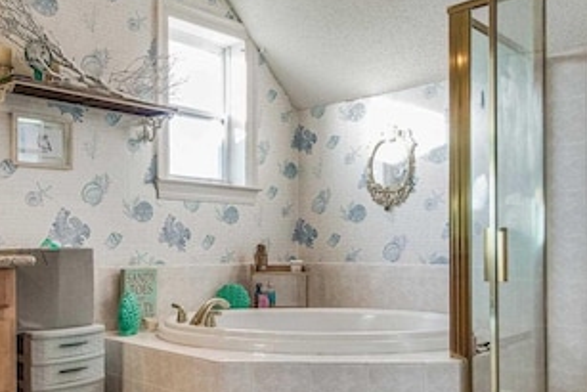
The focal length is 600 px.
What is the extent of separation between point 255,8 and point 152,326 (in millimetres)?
1933

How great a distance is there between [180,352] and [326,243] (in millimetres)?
1639

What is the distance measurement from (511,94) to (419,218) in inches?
60.6

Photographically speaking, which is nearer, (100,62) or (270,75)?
(100,62)

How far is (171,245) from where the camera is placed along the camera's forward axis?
10.8 feet

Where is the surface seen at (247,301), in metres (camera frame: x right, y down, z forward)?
(-0.27, 0.62, 3.47)

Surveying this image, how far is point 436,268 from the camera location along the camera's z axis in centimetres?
332

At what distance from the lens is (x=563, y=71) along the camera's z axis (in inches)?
110

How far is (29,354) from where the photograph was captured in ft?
7.40

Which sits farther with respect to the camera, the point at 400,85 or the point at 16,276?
the point at 400,85

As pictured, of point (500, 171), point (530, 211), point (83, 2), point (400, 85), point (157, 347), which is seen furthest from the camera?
point (400, 85)

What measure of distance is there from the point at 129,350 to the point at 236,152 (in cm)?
154

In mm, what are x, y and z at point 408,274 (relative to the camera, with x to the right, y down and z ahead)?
(647, 455, 3433)

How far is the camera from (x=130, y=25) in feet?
10.4

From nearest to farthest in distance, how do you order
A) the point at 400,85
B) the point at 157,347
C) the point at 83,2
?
the point at 157,347 < the point at 83,2 < the point at 400,85

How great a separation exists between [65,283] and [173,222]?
0.98 metres

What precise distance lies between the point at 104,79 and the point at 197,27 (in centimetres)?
73

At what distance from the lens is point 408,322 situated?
3193 millimetres

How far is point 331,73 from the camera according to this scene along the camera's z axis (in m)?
3.70

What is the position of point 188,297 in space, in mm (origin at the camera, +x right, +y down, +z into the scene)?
(-599, 577, 3323)

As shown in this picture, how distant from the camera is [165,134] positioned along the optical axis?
3.29 meters

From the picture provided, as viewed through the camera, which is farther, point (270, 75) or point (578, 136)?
point (270, 75)

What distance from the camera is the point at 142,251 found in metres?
3.14
